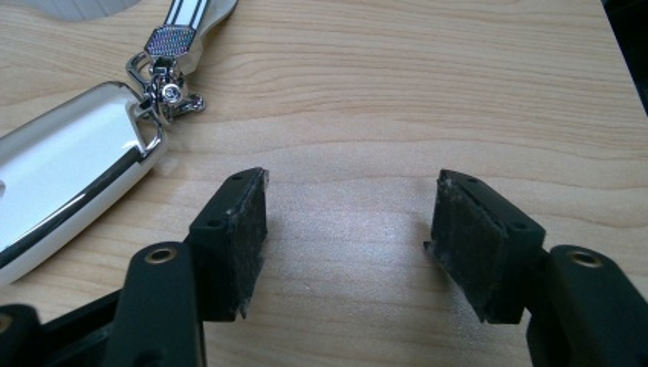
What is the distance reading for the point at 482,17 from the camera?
0.168m

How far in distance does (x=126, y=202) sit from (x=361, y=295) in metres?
0.086

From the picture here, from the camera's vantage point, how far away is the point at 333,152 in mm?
126

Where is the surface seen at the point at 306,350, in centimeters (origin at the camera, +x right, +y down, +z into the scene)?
(-0.5, 4.7, 9.3)

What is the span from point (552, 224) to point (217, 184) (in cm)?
11.7

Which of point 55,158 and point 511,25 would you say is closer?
point 55,158

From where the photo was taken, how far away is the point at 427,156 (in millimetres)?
125

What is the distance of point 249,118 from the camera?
13.3cm

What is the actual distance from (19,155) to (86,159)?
1.8cm

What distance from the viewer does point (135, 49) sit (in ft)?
0.500

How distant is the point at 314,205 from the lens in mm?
115

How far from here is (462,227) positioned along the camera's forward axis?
0.079 meters

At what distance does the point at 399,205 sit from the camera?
0.378ft

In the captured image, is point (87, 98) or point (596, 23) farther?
point (596, 23)

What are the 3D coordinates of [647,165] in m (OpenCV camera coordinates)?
(0.122, -0.006, 0.125)

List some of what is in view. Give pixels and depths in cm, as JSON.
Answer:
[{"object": "silver key fob", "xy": [69, 190], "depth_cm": 9.7}]

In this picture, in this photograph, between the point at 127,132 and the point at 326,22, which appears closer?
the point at 127,132

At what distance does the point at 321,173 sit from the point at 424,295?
5.3cm
